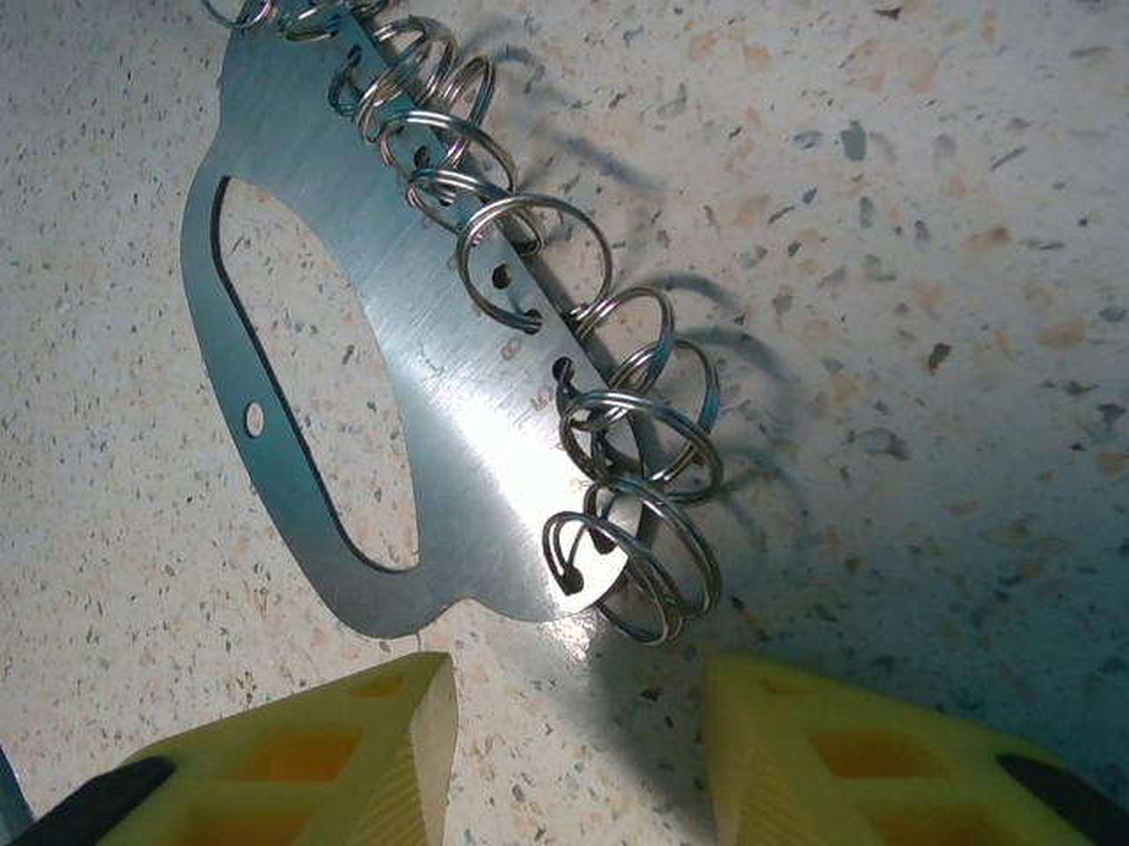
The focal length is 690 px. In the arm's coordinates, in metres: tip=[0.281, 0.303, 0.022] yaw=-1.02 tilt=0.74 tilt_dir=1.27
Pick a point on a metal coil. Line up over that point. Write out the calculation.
Metal coil: at (426, 71)
Spot straight below the gripper: (618, 665)
Gap right in the image ≈ -0.037 m
Gap up in the image ≈ 0.105 m
Image right, in the arm's axes = (cos(yaw), sin(yaw)) = (cos(-1.02), sin(-1.02)) = (0.523, -0.852)
Image up, in the arm's axes = (-sin(yaw), cos(yaw)) = (0.852, 0.523)
Move = gap right * image right + gap up * image up = -0.037 * (0.523, -0.852) + 0.105 * (0.852, 0.523) = (0.070, 0.086) m
Goal = tip + move = (0.281, 0.303) + (0.070, 0.086) = (0.351, 0.389) m
Distance to move = sqrt(0.070^2 + 0.086^2) = 0.111 m
Lined up already (within 0.02 m)? 0.111 >= 0.02, so no
